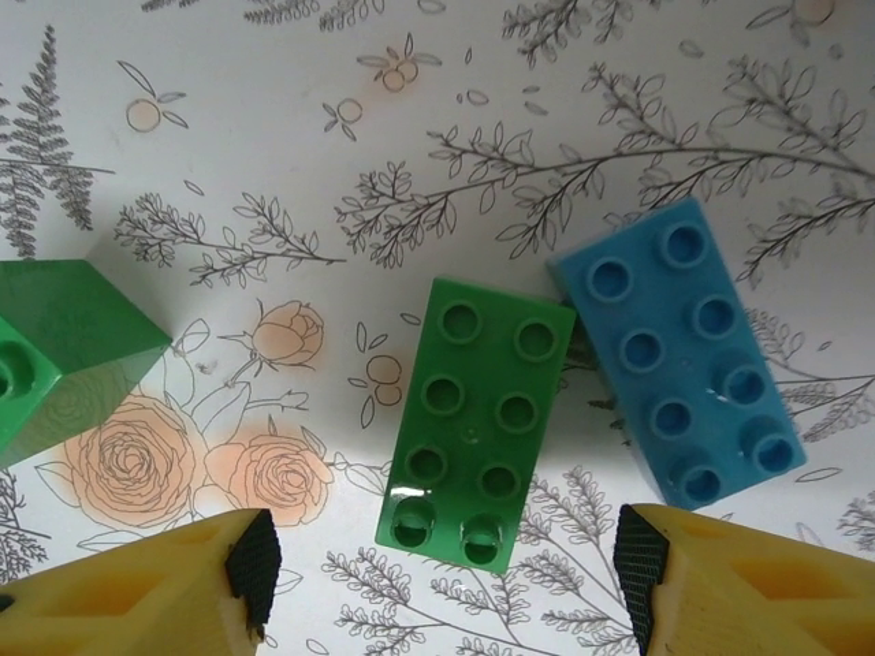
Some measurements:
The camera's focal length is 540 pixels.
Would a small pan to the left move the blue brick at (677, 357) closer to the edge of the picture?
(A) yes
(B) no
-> (A)
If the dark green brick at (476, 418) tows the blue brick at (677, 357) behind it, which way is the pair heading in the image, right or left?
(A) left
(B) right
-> (A)
